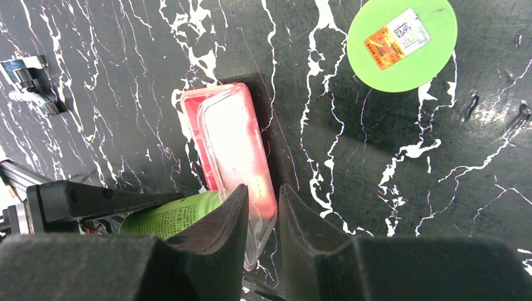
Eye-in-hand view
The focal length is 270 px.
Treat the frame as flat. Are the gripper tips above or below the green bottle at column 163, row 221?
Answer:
Above.
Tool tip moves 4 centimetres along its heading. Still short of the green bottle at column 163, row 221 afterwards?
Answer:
No.
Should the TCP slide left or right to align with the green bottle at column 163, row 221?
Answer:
Left.
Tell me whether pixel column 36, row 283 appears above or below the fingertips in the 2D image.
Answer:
Below.
